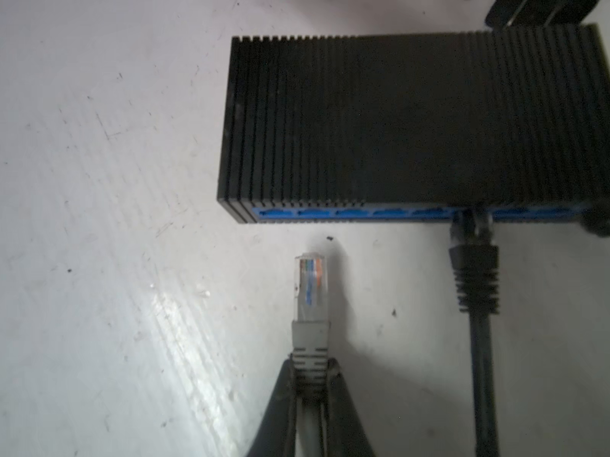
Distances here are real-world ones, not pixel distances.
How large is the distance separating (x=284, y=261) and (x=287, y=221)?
0.016 metres

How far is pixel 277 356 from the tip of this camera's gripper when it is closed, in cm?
1.3

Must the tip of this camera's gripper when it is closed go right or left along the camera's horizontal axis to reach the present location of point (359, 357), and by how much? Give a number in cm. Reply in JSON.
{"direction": "right", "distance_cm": 2.0}

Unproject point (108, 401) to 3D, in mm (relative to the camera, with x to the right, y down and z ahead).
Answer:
(-76, 63, 103)

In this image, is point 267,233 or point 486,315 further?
point 267,233

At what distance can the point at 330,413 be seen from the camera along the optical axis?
6.9cm

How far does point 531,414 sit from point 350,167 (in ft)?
0.343

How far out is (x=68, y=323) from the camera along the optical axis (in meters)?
0.110

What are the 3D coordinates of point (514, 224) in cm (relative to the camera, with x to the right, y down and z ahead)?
(8.7, -0.1, 10.5)

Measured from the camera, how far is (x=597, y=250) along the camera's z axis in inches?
3.96

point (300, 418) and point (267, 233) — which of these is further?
point (267, 233)

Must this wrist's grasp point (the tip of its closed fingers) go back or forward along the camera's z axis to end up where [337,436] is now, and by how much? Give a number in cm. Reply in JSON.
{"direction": "back", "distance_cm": 3.3}

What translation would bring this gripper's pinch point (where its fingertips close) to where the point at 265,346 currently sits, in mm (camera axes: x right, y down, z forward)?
(-17, -5, 7)

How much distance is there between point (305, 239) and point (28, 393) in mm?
124

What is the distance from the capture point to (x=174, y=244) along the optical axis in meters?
0.114

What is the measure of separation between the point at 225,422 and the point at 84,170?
12.4 cm

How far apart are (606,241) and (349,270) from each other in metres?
0.104

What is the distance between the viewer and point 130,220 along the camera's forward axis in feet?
0.385

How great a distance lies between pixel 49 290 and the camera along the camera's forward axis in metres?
0.114

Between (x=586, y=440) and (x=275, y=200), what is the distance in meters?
0.133

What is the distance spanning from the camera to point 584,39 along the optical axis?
0.093 metres

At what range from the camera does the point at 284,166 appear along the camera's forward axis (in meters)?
0.091

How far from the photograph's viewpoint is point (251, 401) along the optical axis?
0.099 meters

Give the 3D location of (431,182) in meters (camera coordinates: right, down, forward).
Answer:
(0.042, -0.015, 0.085)
